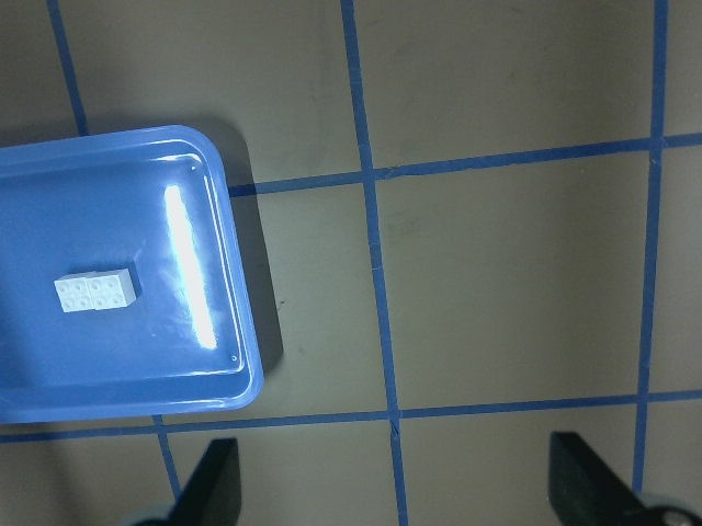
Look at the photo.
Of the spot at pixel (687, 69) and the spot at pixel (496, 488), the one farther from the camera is the spot at pixel (496, 488).
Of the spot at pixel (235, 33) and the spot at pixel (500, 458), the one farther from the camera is the spot at pixel (500, 458).
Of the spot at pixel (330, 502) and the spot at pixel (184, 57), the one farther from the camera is the spot at pixel (330, 502).
